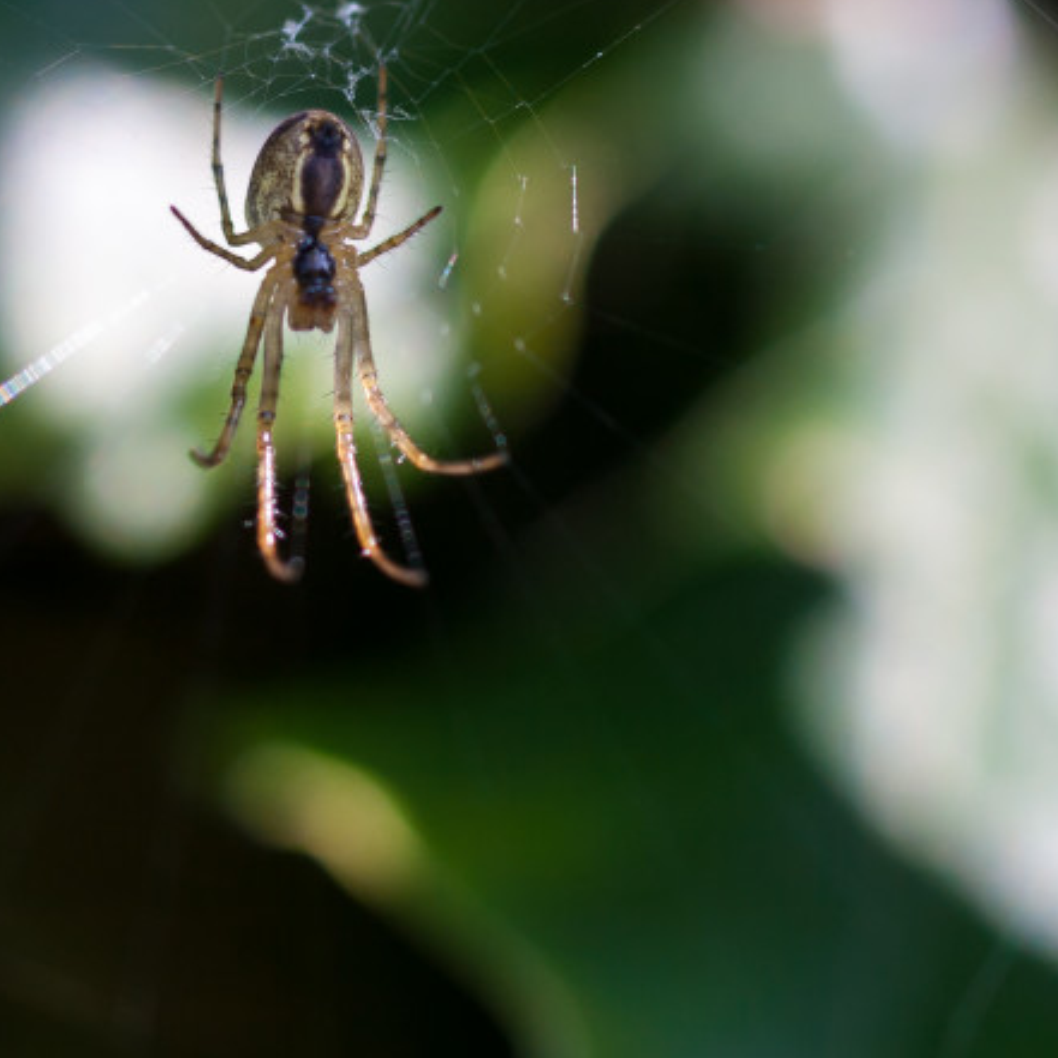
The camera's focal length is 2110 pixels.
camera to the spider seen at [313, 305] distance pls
73 mm
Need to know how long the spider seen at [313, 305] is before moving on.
16 mm
